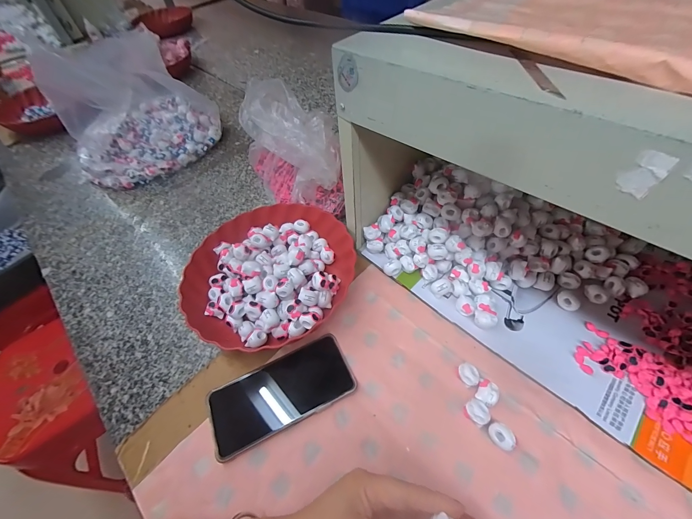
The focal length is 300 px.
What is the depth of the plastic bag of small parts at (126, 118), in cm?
59.5
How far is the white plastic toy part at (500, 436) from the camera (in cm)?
30.5
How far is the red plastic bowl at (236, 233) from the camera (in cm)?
43.5
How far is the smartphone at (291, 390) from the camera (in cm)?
34.4
